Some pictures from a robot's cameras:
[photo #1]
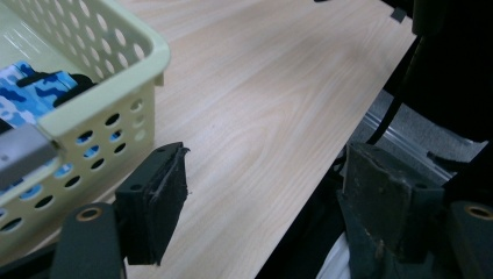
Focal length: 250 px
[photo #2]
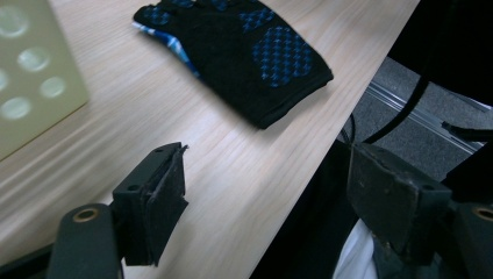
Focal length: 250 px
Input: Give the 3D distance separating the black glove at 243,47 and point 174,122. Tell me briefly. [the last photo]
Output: Somewhere around 6.5 centimetres.
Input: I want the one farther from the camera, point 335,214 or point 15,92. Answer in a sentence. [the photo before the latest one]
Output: The farther one is point 335,214.
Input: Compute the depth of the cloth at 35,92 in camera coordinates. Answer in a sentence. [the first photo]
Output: Its depth is about 15.5 centimetres.
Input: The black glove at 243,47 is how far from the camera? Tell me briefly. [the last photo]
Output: About 15.7 centimetres.
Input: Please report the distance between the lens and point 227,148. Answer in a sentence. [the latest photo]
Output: I'd say 13.2 centimetres.
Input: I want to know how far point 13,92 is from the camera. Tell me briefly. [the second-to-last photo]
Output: About 15.2 centimetres from the camera.
